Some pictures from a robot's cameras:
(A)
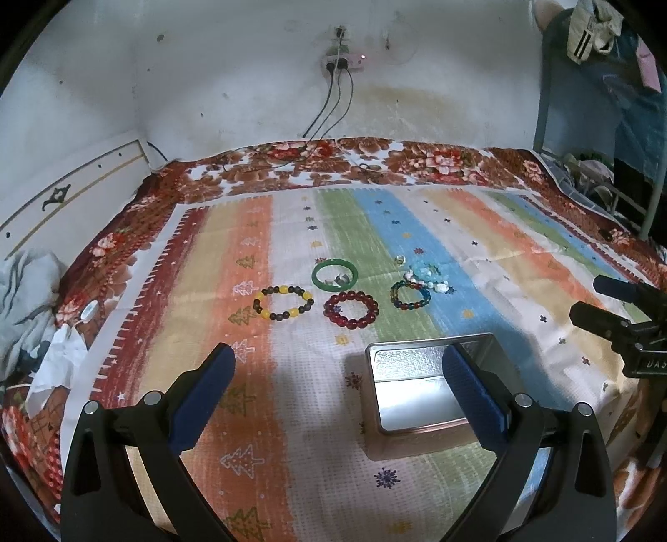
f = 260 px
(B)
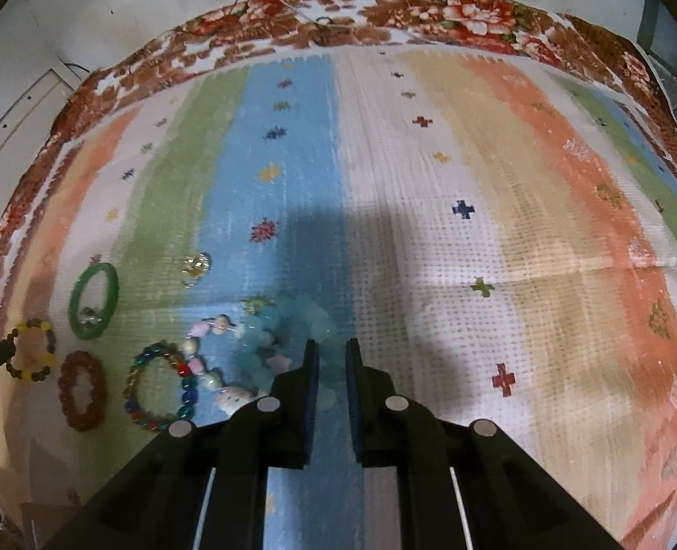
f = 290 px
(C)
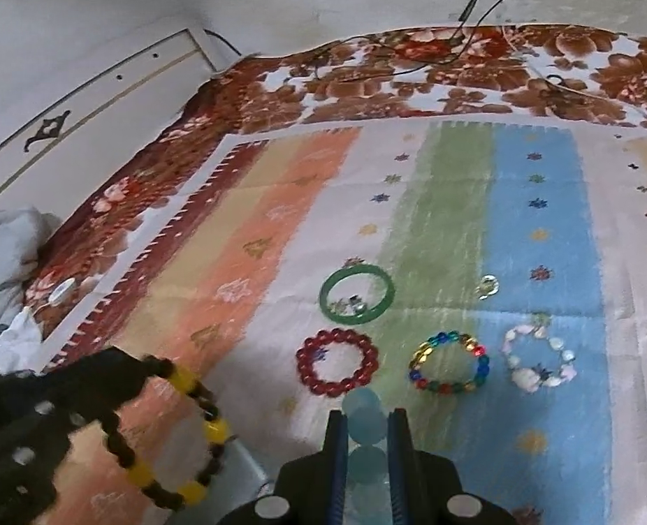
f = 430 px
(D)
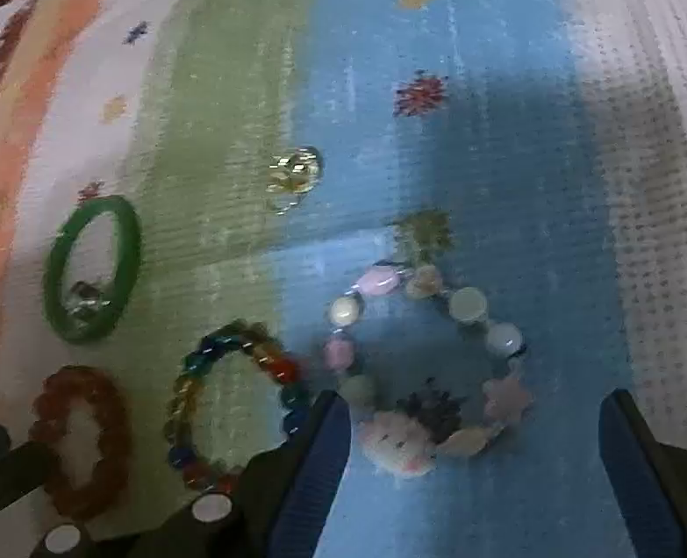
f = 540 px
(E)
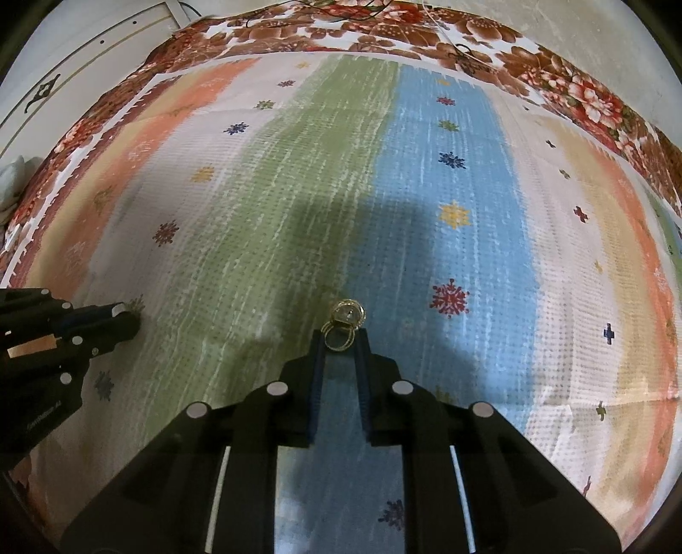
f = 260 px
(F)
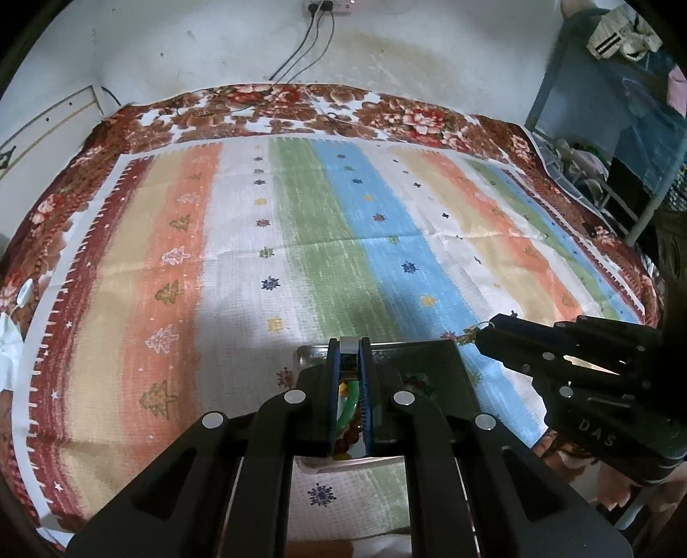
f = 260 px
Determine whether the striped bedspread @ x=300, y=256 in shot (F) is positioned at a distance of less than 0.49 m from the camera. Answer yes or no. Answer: yes
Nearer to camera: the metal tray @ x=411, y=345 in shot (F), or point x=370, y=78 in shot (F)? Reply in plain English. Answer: The metal tray @ x=411, y=345 in shot (F) is closest.
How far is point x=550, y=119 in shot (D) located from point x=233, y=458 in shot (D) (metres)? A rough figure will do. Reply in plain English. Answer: Best guess: 0.16 m.
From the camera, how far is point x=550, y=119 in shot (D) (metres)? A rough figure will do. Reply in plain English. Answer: About 0.16 m.
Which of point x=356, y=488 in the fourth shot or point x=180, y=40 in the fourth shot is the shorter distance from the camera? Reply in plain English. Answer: The nearer one is point x=356, y=488 in the fourth shot.
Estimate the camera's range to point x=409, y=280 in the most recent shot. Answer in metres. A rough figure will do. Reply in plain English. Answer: 0.35 m, roughly.
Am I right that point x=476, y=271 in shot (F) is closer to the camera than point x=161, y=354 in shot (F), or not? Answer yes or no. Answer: no
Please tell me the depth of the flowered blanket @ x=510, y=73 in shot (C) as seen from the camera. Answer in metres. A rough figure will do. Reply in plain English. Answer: The flowered blanket @ x=510, y=73 in shot (C) sits about 0.77 m away.
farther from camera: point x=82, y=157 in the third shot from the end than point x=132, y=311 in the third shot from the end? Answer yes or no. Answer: yes
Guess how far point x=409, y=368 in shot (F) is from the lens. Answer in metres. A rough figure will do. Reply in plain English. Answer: Roughly 0.24 m from the viewpoint.
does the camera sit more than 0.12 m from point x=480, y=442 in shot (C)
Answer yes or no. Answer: yes
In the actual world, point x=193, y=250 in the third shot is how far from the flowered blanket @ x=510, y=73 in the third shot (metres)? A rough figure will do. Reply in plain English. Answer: It's about 0.70 m.
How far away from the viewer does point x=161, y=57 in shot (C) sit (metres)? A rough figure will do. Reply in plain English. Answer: Maybe 1.11 m.
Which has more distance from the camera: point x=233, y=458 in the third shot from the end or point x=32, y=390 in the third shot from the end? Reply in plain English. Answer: Point x=32, y=390 in the third shot from the end is farther.
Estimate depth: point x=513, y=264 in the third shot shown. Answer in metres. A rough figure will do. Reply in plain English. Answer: Approximately 0.39 m.
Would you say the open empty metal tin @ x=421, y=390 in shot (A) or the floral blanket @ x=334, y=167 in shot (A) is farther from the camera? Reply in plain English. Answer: The floral blanket is farther.
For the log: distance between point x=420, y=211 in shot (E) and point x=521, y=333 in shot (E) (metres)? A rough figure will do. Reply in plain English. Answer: They're about 0.10 m apart.
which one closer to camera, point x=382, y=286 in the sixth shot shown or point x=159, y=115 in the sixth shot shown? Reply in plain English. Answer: Point x=382, y=286 in the sixth shot shown is closer.
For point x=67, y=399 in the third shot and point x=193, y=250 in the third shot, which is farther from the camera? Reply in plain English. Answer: Point x=193, y=250 in the third shot, by depth.
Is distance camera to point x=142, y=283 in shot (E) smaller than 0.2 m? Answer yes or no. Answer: yes
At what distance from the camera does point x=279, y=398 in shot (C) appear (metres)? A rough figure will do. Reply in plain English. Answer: Maybe 0.35 m.
